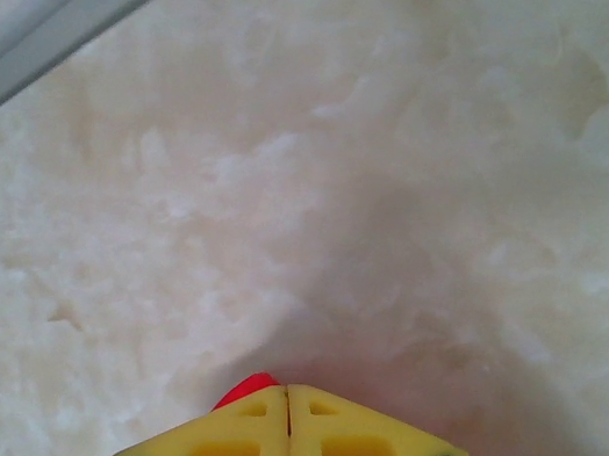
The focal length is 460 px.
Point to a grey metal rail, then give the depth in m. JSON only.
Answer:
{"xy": [28, 58], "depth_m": 0.221}

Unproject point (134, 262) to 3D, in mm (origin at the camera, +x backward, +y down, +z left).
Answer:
(-191, 15, 72)

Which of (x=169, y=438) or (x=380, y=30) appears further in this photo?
(x=380, y=30)

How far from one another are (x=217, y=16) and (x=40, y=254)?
15.0 cm

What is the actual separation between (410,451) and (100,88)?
18.6cm

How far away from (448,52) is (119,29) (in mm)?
131

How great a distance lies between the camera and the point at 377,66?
0.440 ft

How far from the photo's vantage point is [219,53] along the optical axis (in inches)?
6.30

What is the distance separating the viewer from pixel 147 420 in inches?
7.73

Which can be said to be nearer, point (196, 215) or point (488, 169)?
point (488, 169)

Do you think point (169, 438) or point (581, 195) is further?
point (581, 195)

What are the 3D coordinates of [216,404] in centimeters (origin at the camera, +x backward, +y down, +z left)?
(-16.5, 6.5, 3.2)

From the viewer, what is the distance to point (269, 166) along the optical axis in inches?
6.08

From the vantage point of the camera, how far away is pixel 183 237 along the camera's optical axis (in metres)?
0.176

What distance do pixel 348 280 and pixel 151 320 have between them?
9.3cm

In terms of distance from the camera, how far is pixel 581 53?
0.111m

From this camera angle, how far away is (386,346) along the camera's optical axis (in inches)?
5.52

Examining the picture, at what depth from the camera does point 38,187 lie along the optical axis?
21.9cm
